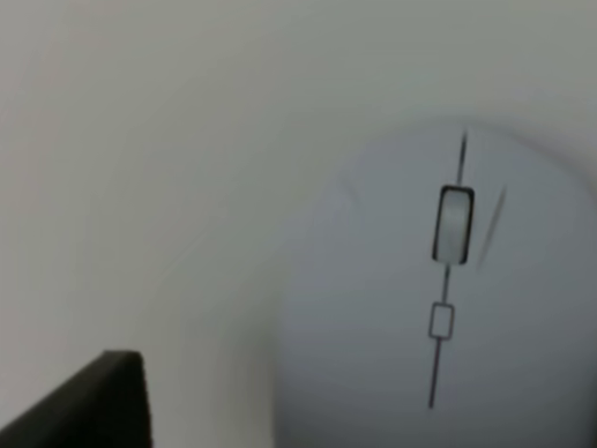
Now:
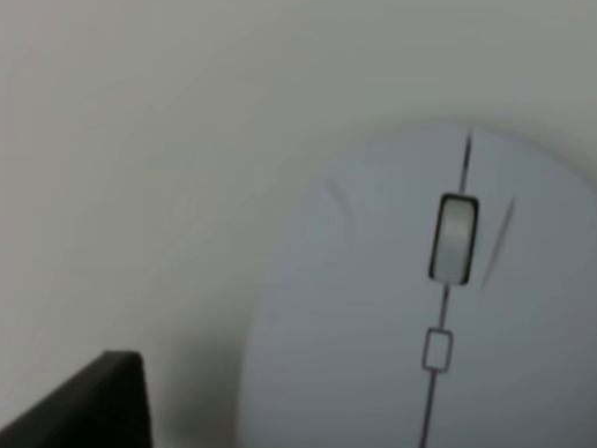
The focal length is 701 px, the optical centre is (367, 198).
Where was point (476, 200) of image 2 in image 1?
[471, 190]
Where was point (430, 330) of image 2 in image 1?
[434, 304]
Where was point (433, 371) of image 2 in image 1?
[438, 339]
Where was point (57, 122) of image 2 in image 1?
[99, 136]
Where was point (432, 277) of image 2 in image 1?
[435, 259]
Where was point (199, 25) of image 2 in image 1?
[220, 43]
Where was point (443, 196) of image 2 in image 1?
[443, 188]
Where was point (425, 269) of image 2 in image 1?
[428, 252]
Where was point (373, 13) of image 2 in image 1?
[376, 24]
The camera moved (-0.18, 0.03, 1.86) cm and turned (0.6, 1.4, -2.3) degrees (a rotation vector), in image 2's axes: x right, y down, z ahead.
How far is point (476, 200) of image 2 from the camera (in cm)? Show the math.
Match in image 1: (471, 190)
Lens distortion: small
Corrected for the turn = (471, 190) rotated by (-0.6, -1.4, 2.3) degrees = (454, 201)
Disparity in x = 454 - 476 = -22 px
Pixels from centre = 454 - 367 = 87 px
Depth = (focal length * move right - pixels from centre * move ahead) / disparity = (701 * (-0.18) - 87 * 1.86) / (-22) = (-126.18 - 161.82) / (-22) = -288 / (-22) = 13.1 cm
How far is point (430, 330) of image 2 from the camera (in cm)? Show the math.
Match in image 1: (434, 304)
Lens distortion: small
Corrected for the turn = (434, 304) rotated by (-0.6, -1.4, 2.3) degrees = (412, 314)
Disparity in x = 412 - 430 = -18 px
Pixels from centre = 412 - 367 = 45 px
Depth = (focal length * move right - pixels from centre * move ahead) / disparity = (701 * (-0.18) - 45 * 1.86) / (-18) = (-126.18 - 83.7) / (-18) = -209.88 / (-18) = 11.7 cm
